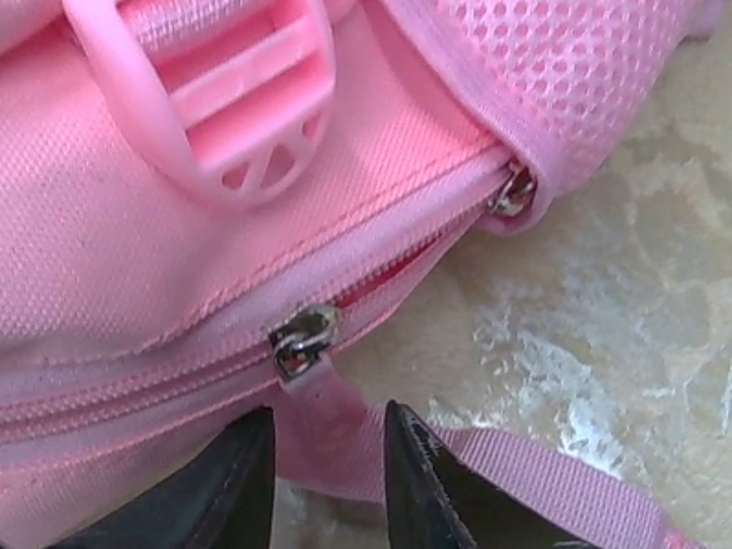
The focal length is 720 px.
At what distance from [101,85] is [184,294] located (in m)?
0.030

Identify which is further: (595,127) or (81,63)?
(595,127)

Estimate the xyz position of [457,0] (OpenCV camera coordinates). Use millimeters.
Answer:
(14, -42, 115)

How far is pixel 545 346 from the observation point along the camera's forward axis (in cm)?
18.2

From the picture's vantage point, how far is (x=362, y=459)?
158mm

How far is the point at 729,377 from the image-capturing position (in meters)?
0.177

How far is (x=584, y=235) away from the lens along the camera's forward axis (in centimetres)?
19.1

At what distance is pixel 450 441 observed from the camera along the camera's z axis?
0.171 m

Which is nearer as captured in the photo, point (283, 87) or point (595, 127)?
point (283, 87)

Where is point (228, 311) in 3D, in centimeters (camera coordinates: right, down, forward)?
(-2.1, 0.6, 10.6)

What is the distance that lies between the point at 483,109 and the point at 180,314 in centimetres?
5.7

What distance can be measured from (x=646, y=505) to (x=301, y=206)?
0.106 metres

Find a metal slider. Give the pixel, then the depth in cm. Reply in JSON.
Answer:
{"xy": [303, 344], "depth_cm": 11.7}

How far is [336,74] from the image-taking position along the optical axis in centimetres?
11.4

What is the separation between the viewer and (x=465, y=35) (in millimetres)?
116

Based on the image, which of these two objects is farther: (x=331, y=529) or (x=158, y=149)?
(x=331, y=529)

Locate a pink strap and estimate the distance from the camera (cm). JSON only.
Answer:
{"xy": [538, 487], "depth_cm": 15.4}

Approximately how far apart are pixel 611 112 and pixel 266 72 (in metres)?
0.063

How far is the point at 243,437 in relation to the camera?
0.117 meters

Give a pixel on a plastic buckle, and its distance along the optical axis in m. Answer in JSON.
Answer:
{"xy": [208, 46], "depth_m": 0.093}
